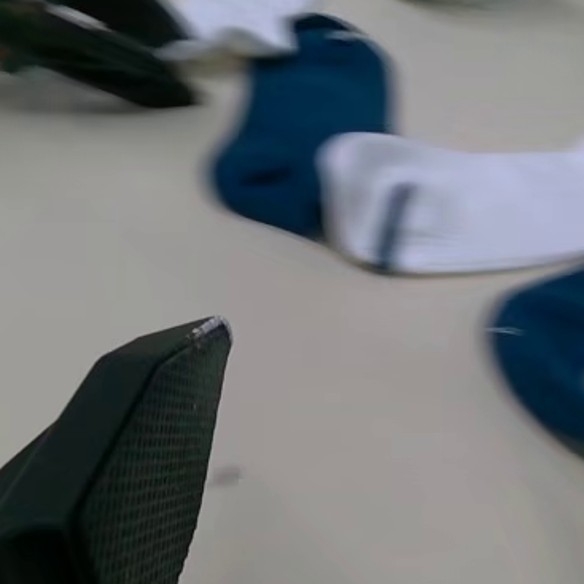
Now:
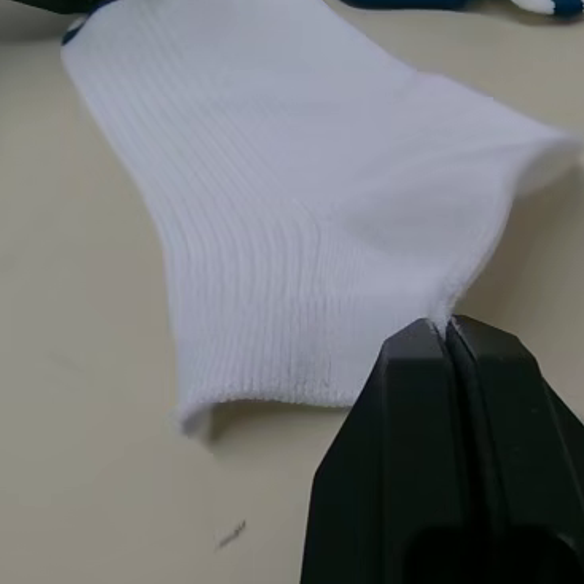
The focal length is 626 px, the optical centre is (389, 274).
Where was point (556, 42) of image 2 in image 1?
[364, 288]
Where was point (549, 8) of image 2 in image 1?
[364, 260]
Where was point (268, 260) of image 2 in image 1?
hidden
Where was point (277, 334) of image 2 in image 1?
hidden
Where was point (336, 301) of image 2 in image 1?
hidden
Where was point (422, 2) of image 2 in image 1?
[277, 223]
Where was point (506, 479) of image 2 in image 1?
on the gripper
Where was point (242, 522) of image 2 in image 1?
out of view
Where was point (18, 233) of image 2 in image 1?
out of view
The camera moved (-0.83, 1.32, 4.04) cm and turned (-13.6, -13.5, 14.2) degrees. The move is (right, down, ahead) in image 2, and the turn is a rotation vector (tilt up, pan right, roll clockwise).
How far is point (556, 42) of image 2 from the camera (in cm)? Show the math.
Match in image 1: (364, 288)
Lens distortion: small
Corrected for the turn = (364, 288) rotated by (13.6, 13.5, -14.2) degrees = (499, 124)
Disparity in y = 124 − 42 = 82 px
Pixels from centre = 124 − 274 = -150 px
Depth = (focal length × move down − pixels from centre × move ahead) / disparity = (626 × 1.32 − (-150) × 4.04) / 82 = (826.32 − (-606)) / 82 = 1432.32 / 82 = 17.5 cm
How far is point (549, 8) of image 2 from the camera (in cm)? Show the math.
Match in image 1: (364, 260)
Lens distortion: small
Corrected for the turn = (364, 260) rotated by (13.6, 13.5, -14.2) degrees = (492, 95)
Disparity in y = 95 − 8 = 87 px
Pixels from centre = 95 − 274 = -179 px
Depth = (focal length × move down − pixels from centre × move ahead) / disparity = (626 × 1.32 − (-179) × 4.04) / 87 = (826.32 − (-723.16)) / 87 = 1549.48 / 87 = 17.8 cm
